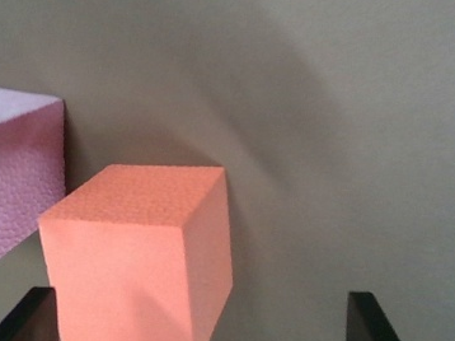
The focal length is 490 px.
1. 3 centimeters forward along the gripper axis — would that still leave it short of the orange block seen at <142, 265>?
no
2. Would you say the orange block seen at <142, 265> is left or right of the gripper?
left
